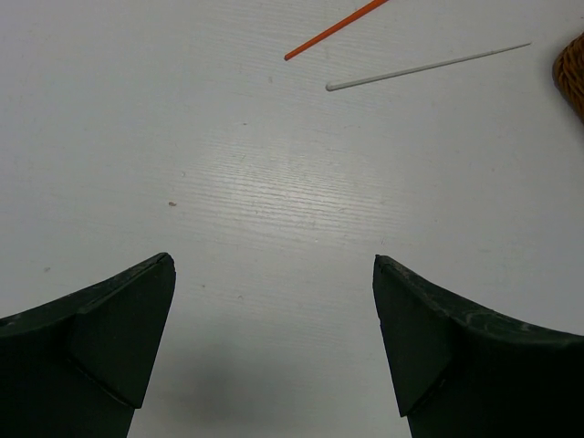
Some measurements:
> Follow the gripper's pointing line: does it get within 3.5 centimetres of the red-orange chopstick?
No
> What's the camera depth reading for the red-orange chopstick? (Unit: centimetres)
35.6 centimetres
